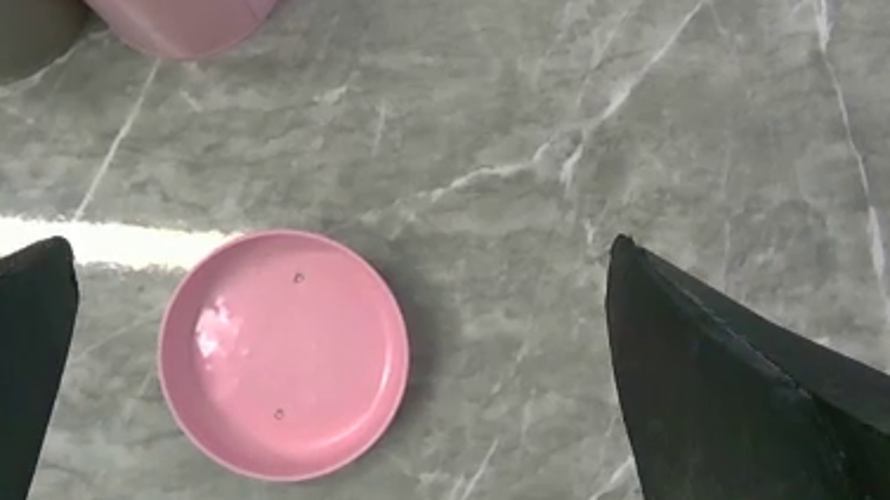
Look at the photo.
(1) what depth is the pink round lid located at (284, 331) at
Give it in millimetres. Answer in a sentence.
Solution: The depth of the pink round lid located at (284, 331) is 435 millimetres.
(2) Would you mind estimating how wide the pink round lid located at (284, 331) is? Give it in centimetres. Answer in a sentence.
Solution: The pink round lid located at (284, 331) is approximately 11 centimetres in width.
